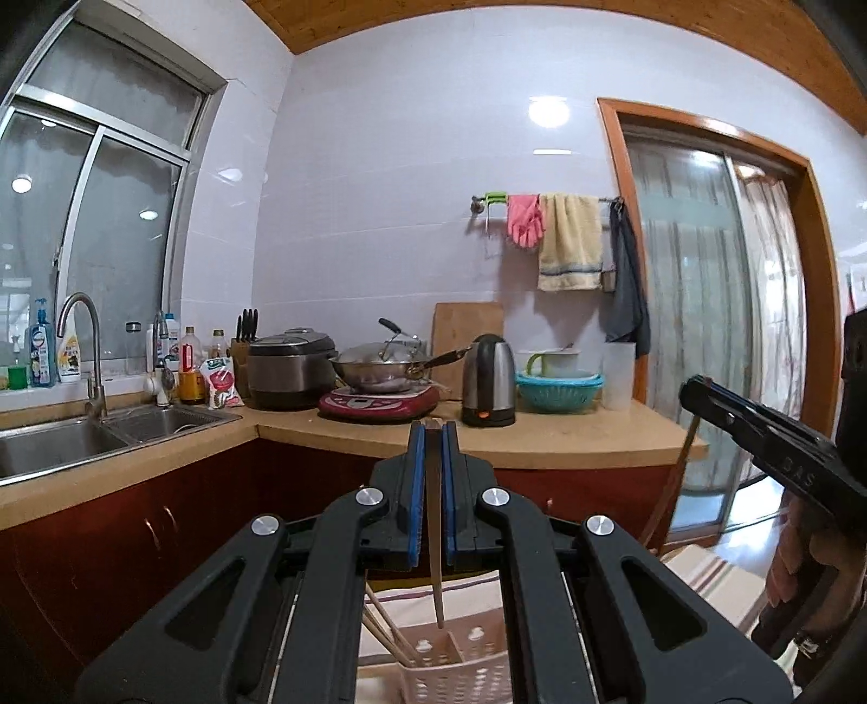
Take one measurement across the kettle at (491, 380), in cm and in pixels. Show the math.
Physical size ≈ 13.4 cm
Endpoints: (463, 379), (515, 381)
Size in pixels = √((515 − 463)² + (381 − 379)²) = 52 px
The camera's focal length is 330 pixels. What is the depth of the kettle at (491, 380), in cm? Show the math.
Depth = focal length × physical size / size in pixels = 330 × 13.4 / 52 = 85.0 cm
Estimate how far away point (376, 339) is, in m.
1.322
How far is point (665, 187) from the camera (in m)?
1.205
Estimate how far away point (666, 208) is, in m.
1.214
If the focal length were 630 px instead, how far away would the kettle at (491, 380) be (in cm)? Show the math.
Depth = focal length × physical size / size in pixels = 630 × 13.4 / 52 = 162.3 cm
